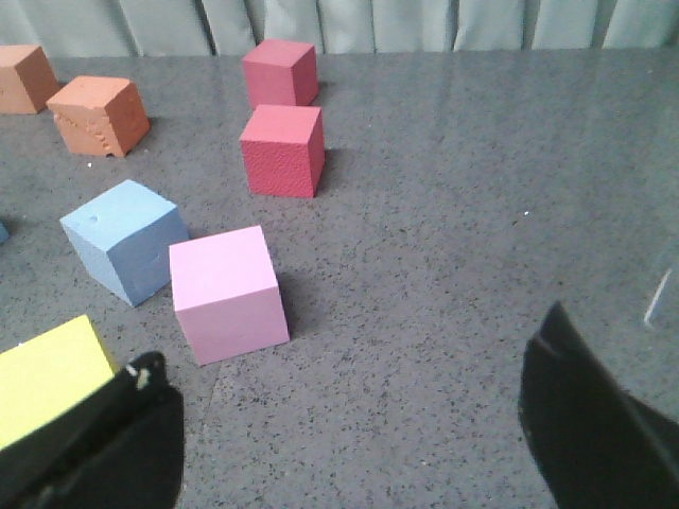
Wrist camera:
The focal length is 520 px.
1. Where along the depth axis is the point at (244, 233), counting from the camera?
0.355m
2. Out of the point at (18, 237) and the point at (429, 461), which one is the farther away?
The point at (18, 237)
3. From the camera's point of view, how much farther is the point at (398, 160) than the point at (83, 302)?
0.115m
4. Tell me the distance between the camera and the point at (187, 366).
0.351m
